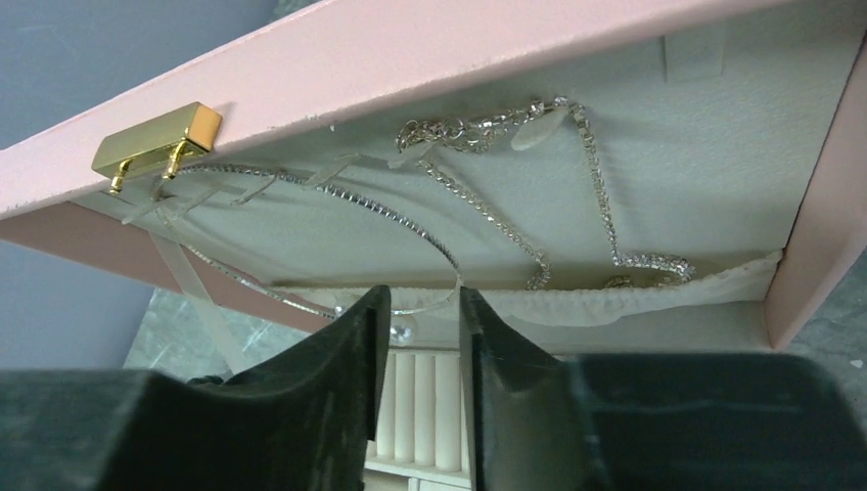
How big is the sideways gap from the hand to the gold clasp seen at x=145, y=148, and which way? -> Just about 4.7 centimeters to the left.
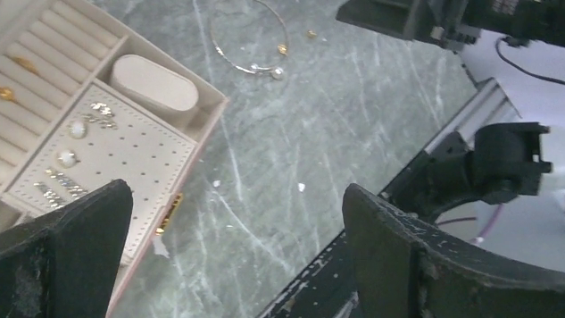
How big is the sideways gap from the hand to the jewelry box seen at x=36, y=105, and which way? -> Just about 15.7 centimeters to the left.
